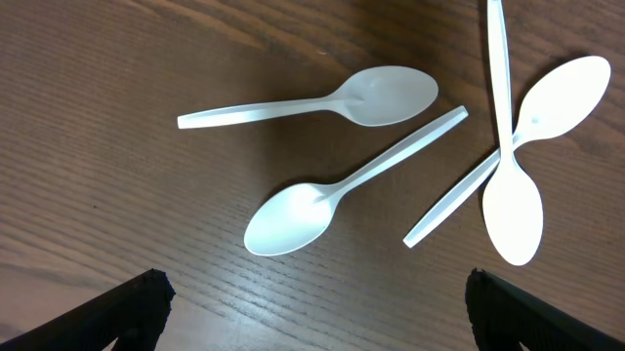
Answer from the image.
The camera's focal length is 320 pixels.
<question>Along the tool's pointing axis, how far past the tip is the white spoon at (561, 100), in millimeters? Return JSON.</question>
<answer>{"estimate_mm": 133}</answer>
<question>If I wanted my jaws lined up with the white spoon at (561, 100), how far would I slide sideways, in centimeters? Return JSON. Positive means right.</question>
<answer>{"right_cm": 16.0}</answer>
